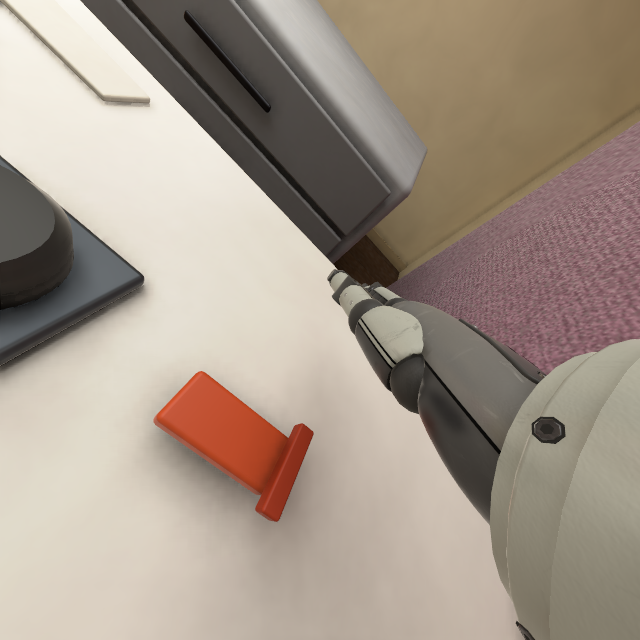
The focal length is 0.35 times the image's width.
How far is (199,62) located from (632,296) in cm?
111.9

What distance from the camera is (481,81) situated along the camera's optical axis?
1647 millimetres

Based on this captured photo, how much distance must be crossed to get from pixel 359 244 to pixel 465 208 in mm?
924

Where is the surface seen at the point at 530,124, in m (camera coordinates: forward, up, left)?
(1.684, 1.332, -1.434)

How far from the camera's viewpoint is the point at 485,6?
146.8cm

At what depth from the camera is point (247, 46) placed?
0.58m

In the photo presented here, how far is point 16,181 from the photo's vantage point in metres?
0.14

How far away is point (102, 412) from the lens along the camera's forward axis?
0.16 meters

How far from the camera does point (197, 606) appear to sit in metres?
0.15

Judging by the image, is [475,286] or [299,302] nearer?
[299,302]

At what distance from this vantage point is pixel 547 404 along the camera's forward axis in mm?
38

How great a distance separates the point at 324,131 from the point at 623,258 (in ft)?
2.48

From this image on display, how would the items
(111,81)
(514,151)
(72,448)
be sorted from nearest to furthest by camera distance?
(72,448) → (111,81) → (514,151)

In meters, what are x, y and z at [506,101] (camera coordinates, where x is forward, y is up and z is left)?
(1.661, 1.468, -1.253)

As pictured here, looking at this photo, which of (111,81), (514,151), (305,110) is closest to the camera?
(111,81)

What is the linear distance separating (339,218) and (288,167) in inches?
7.95

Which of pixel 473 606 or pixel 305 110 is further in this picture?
pixel 305 110

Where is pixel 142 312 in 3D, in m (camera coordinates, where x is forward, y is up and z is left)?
(0.198, 0.006, 0.142)

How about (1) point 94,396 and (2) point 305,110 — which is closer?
(1) point 94,396

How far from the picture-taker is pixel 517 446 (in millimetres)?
40

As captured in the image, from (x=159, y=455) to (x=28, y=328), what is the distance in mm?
108

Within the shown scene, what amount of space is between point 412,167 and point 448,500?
0.89 meters

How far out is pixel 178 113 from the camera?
1.089 ft
